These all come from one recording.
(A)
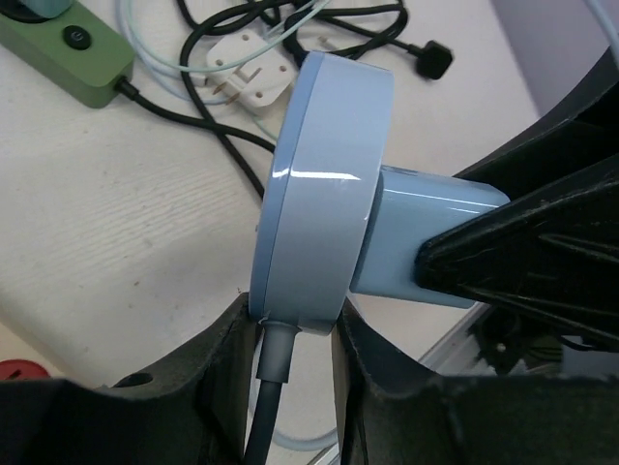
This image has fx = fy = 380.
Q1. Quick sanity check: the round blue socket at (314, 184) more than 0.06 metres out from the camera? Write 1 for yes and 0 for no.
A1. 1

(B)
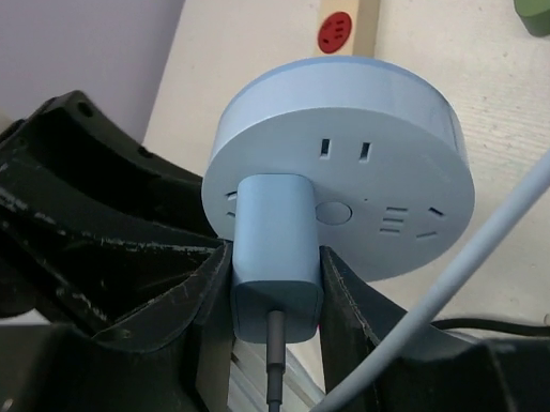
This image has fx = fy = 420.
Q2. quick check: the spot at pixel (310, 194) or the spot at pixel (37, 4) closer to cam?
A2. The spot at pixel (310, 194).

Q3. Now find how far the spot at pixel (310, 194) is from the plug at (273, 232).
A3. Around 0.025 metres.

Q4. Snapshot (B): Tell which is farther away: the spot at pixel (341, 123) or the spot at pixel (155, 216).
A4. My answer is the spot at pixel (155, 216).

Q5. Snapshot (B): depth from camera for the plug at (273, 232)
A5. Looks like 0.127 metres.

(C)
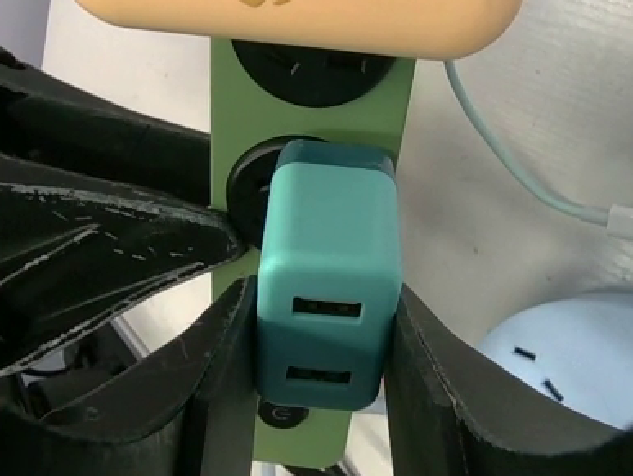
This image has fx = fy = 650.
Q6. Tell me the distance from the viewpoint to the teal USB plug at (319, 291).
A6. Around 0.119 metres.

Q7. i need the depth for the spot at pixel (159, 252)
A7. I'd estimate 0.165 metres.

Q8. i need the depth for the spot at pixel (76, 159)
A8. Roughly 0.188 metres.

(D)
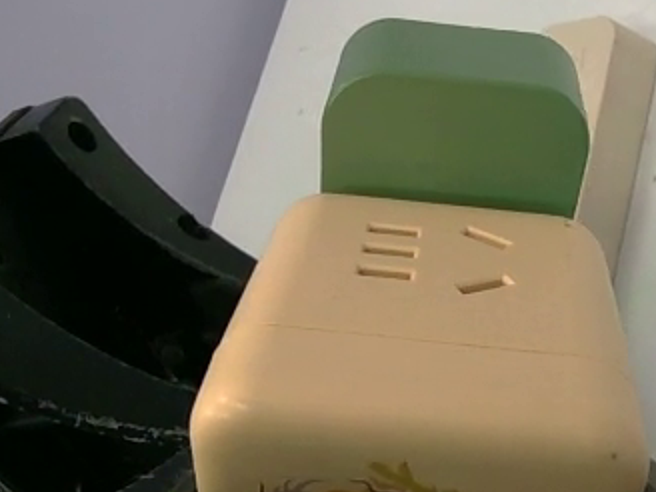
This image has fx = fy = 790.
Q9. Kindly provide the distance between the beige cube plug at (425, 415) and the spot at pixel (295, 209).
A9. They're about 0.051 metres apart.

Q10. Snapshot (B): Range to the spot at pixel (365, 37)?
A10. It's roughly 0.355 metres from the lens.

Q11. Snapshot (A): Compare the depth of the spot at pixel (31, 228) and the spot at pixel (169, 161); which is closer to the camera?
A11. That's the spot at pixel (31, 228).

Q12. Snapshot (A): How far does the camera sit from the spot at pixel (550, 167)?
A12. I'd estimate 0.138 metres.

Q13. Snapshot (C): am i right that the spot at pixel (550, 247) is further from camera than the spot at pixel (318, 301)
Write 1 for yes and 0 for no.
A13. 1

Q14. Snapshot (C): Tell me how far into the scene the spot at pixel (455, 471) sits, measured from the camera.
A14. The spot at pixel (455, 471) sits about 0.068 metres away.

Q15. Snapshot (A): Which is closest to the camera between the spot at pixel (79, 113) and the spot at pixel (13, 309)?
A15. The spot at pixel (13, 309), it seems.

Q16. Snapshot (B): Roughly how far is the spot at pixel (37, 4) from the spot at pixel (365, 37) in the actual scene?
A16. approx 0.455 metres

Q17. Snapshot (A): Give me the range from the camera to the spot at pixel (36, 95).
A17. It's about 0.248 metres away.

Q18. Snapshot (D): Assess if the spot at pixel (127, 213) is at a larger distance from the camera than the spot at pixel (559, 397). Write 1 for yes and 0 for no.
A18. 1

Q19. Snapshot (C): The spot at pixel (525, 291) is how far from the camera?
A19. 0.238 metres, roughly.

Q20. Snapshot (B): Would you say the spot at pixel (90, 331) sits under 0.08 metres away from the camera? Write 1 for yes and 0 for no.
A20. 0

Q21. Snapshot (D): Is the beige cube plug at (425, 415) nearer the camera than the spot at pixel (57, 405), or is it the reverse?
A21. The beige cube plug at (425, 415) is nearer the lens.

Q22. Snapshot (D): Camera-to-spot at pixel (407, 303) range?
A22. I'd estimate 0.107 metres.

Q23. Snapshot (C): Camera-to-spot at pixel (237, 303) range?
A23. Maybe 0.128 metres.

